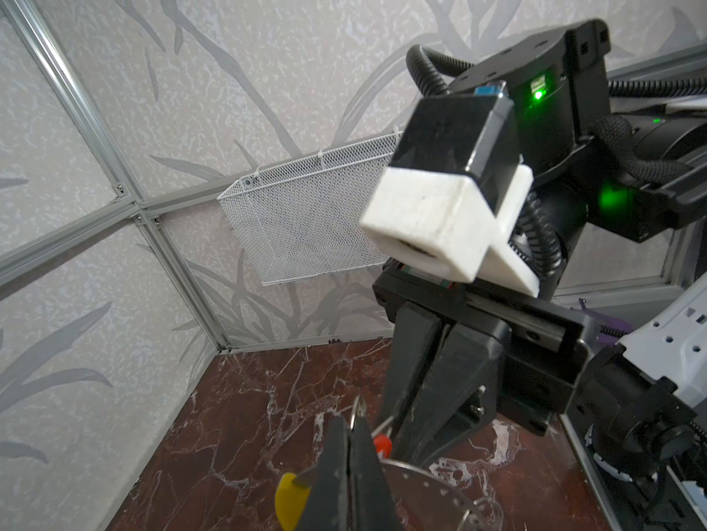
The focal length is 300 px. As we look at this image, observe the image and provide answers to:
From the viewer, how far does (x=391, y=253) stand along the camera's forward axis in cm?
10.6

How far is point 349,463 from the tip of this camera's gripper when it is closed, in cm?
2.1

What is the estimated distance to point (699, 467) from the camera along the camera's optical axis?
1.142 ft

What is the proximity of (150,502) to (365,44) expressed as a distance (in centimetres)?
77.4

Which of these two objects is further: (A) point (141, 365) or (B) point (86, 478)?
(A) point (141, 365)

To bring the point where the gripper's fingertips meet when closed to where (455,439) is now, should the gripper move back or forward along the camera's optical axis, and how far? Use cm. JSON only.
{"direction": "forward", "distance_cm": 5.3}

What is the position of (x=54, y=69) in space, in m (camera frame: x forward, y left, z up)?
(0.510, 0.520, 0.318)

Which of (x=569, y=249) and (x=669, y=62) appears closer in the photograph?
(x=569, y=249)

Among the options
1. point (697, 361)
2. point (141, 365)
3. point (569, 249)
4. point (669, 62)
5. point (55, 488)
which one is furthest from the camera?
point (141, 365)

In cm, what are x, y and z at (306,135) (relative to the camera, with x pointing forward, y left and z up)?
(54.1, 8.5, 22.2)

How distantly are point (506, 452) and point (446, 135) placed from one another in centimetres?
46.8

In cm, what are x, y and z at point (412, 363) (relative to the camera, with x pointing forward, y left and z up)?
(13.6, -2.7, -4.1)

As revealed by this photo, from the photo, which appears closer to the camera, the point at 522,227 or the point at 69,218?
the point at 522,227

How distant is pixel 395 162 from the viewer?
0.092 metres

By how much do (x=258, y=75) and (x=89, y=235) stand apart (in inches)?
15.55

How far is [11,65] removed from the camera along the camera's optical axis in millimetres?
471

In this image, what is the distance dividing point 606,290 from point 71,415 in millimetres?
1004

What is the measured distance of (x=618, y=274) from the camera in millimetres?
598

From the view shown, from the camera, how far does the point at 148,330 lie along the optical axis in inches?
25.14

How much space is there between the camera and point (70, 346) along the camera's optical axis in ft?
1.642

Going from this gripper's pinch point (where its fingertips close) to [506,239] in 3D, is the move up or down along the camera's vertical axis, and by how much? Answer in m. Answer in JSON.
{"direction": "up", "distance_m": 0.059}

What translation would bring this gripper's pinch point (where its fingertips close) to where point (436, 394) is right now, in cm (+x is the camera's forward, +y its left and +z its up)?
(3.0, -3.6, 0.0)

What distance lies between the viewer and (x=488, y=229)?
0.295 feet

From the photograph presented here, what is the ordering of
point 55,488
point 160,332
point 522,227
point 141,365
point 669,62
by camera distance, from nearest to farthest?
point 522,227, point 669,62, point 55,488, point 141,365, point 160,332

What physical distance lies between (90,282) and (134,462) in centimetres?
32.4

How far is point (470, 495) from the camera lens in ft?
1.263

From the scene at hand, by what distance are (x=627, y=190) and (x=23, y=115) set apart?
0.782m
